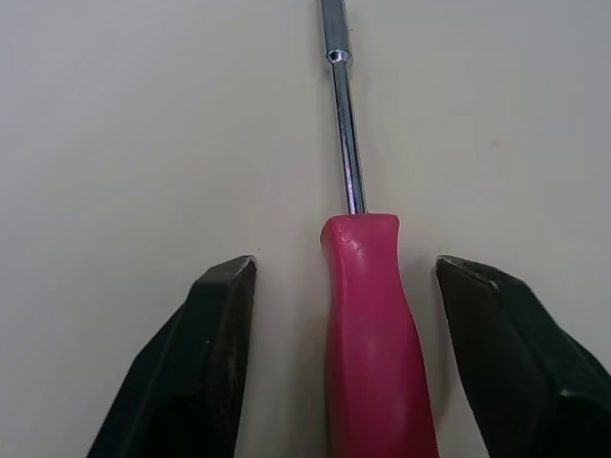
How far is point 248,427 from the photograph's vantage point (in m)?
0.089

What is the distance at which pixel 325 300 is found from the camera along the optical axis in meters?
0.103

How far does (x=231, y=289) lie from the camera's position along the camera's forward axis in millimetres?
82

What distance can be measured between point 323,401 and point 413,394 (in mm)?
23

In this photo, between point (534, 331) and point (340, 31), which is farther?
point (340, 31)

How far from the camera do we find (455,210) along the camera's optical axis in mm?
111

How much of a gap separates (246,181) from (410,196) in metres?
0.046

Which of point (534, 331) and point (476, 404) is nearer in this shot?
point (534, 331)

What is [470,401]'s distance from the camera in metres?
0.089

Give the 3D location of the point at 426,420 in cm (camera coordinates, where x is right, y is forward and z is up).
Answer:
(2.4, 7.9, -3.8)

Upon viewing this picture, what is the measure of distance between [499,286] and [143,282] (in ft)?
0.263

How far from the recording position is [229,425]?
0.254ft

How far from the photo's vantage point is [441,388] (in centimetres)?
9.4

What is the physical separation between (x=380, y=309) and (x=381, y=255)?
13 mm

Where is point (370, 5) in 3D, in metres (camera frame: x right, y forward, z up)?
(0.023, 0.141, 0.078)

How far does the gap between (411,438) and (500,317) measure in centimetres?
2.9

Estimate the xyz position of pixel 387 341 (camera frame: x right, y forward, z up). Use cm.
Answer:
(1.7, 8.4, -2.3)

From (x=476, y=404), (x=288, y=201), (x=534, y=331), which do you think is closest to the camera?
(x=534, y=331)

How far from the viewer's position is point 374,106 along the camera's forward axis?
12.4 cm

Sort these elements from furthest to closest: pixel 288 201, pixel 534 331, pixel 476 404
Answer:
1. pixel 288 201
2. pixel 476 404
3. pixel 534 331

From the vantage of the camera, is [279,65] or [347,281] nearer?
[347,281]

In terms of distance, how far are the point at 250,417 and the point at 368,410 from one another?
2.8 cm

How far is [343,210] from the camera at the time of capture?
112mm
